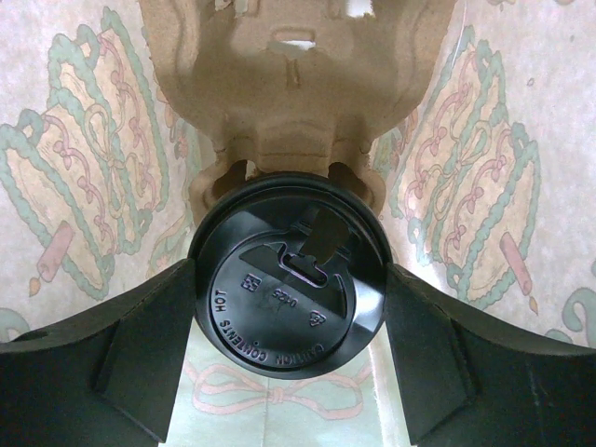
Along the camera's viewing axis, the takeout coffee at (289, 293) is 0.15 meters out.
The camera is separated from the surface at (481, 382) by 0.07 meters.
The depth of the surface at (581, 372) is 0.05 meters.
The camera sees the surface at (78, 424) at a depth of 0.07 meters.
